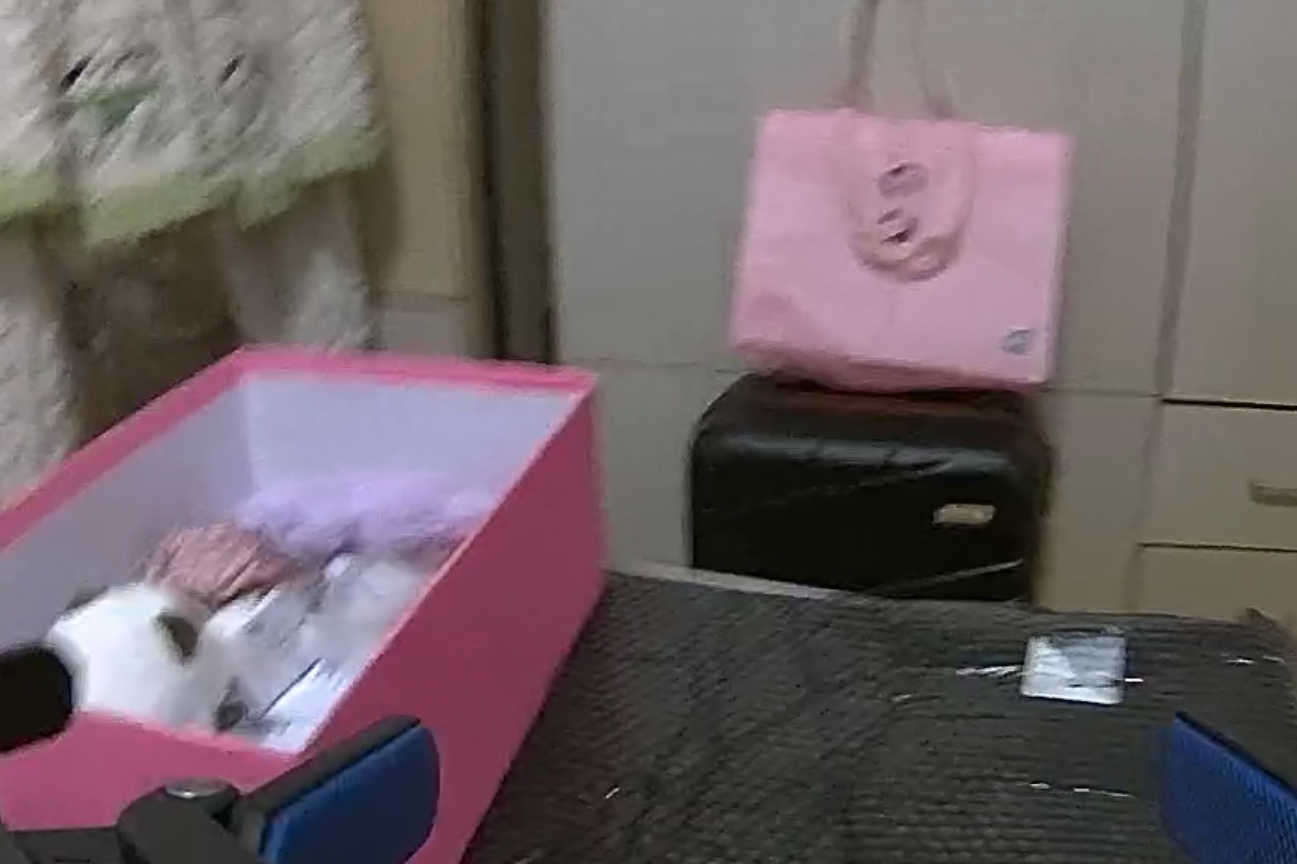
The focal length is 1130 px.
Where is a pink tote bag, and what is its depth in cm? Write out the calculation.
Pixel: (899, 257)
Edge pixels: (751, 169), (1066, 200)
Apparent size = √((1066 − 751)² + (200 − 169)²) = 317 px
Real size ≈ 31.6 cm
Distance from the camera = focal length × real size ÷ apparent size = 1130 × 31.6 ÷ 317 = 112.6 cm
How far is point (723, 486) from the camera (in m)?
1.10
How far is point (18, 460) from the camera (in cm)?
96.4
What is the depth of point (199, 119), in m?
1.03
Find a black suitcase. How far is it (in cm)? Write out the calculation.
Pixel: (831, 489)
Edge pixels: (691, 476), (1046, 502)
Apparent size = √((1046 − 691)² + (502 − 476)²) = 356 px
Real size ≈ 34.5 cm
Distance from the camera = focal length × real size ÷ apparent size = 1130 × 34.5 ÷ 356 = 109.5 cm
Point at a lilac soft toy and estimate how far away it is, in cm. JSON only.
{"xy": [413, 516], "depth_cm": 44.7}
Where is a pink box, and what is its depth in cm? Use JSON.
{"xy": [472, 659], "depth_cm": 37.8}
